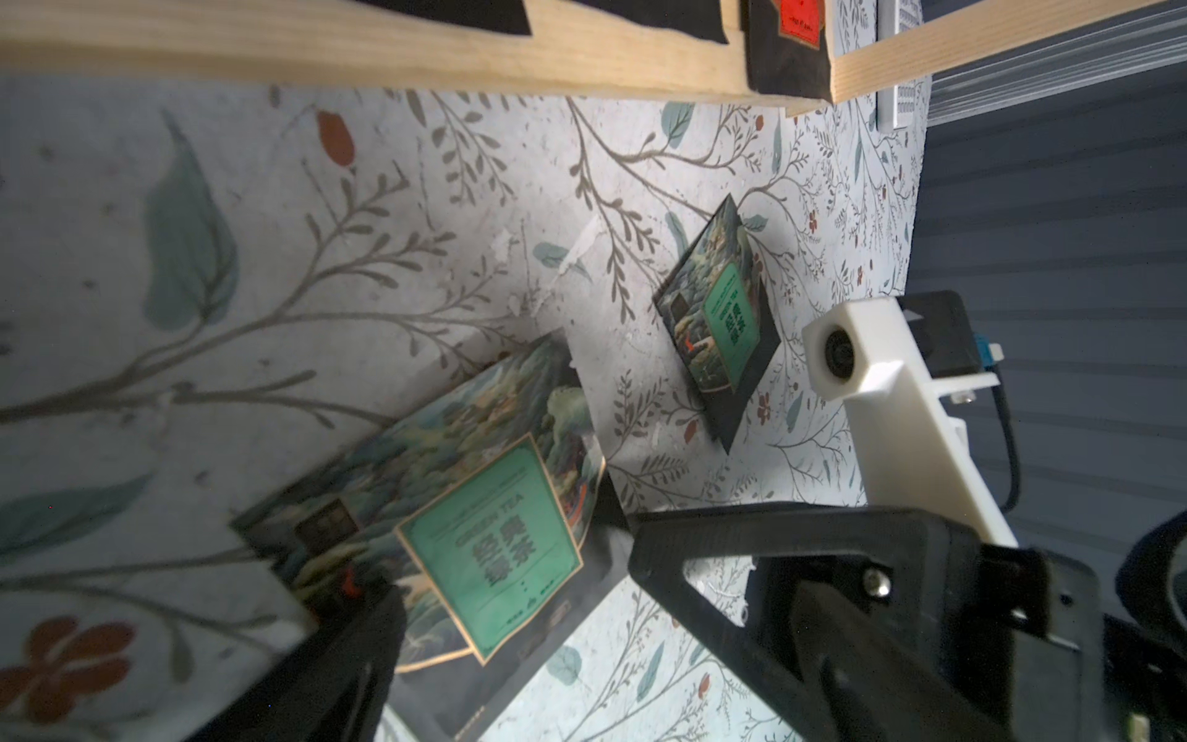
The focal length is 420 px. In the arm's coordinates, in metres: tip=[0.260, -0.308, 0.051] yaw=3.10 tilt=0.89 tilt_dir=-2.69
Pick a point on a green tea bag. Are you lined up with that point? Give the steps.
Green tea bag: at (481, 545)
Going straight down, the gripper lands at: (514, 557)
Gap right in the picture ≈ -0.009 m
Gap up in the picture ≈ 0.007 m
Picture right, in the arm's axes = (cos(yaw), sin(yaw)) = (cos(3.10), sin(3.10)) = (-0.999, 0.042)
Picture up, in the arm's axes = (-sin(yaw), cos(yaw)) = (-0.042, -0.999)
Move = gap right × picture right + gap up × picture up = -0.009 × (-0.999, 0.042) + 0.007 × (-0.042, -0.999) = (0.009, -0.007) m
Goal = tip + move = (0.260, -0.308) + (0.009, -0.007) = (0.269, -0.315) m
Length of the move = √(0.009² + (-0.007)²) = 0.011 m
Lined up (within 0.02 m)? 0.011 < 0.02, so yes
